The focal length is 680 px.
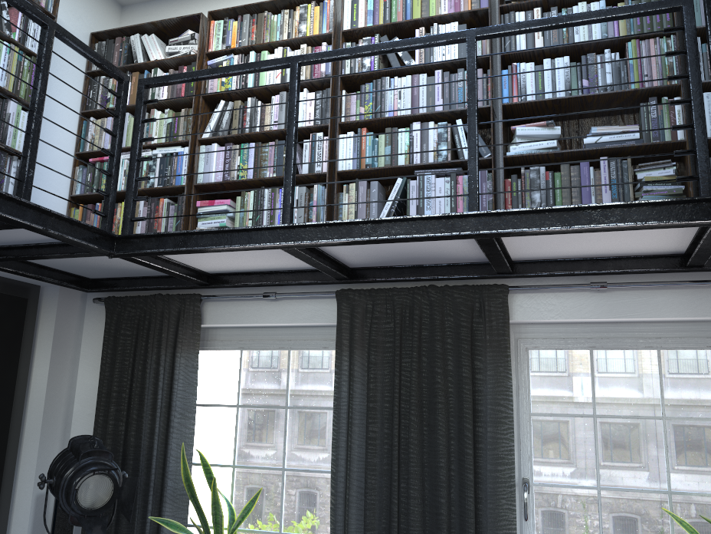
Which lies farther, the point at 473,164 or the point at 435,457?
the point at 435,457

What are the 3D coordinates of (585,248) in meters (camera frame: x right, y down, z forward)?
(1.09, -0.09, 3.22)

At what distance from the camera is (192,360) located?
3985 mm

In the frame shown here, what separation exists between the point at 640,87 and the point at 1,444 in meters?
3.93

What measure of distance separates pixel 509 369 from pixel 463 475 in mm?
562

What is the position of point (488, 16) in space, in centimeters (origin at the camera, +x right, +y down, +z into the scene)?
(73, -137, 369)

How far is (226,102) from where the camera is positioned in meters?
4.07

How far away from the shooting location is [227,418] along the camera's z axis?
13.4 feet

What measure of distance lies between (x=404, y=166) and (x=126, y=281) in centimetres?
195

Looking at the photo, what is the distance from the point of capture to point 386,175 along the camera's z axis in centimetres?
373

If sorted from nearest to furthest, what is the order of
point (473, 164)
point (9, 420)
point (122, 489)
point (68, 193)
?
point (473, 164) → point (122, 489) → point (9, 420) → point (68, 193)

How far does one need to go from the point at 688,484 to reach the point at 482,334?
1179 millimetres

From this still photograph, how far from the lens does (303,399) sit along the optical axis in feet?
13.0

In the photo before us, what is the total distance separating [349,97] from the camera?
12.5 feet

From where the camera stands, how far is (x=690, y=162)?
339 centimetres

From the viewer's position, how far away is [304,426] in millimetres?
3928

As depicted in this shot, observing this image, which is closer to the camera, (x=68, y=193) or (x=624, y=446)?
(x=624, y=446)

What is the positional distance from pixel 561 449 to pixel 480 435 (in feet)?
1.42

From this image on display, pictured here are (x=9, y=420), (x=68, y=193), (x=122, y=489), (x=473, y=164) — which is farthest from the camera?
(x=68, y=193)

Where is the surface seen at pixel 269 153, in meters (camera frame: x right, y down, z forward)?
(-0.50, -0.65, 3.90)

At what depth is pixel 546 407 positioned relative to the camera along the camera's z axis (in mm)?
3528

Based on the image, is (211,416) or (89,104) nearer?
(211,416)

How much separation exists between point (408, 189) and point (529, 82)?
2.70 feet
